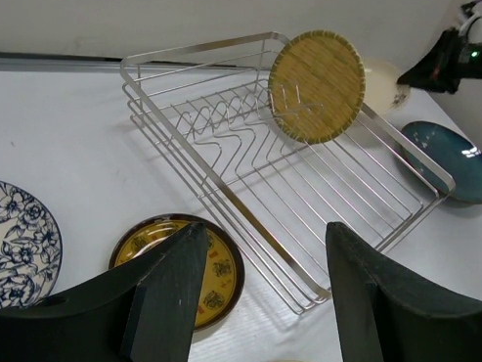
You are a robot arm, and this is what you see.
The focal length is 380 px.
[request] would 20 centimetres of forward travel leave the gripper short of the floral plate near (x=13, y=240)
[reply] no
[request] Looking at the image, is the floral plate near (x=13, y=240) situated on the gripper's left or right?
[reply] left
